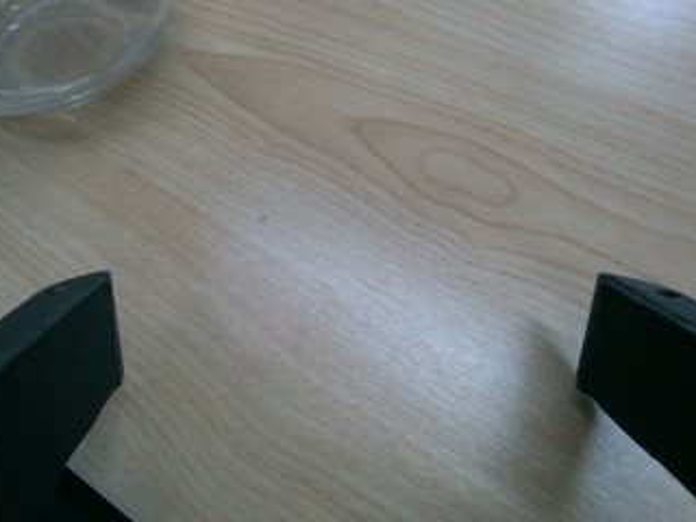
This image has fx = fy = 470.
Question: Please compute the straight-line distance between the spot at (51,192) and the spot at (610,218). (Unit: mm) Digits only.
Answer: 139

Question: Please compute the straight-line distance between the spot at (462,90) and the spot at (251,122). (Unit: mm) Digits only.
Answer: 60

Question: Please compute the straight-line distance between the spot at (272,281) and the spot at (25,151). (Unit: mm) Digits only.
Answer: 79

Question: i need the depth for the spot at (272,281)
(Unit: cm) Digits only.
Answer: 10.7

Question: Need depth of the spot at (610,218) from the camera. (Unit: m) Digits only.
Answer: 0.119

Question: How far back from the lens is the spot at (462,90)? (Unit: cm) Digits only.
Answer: 13.5

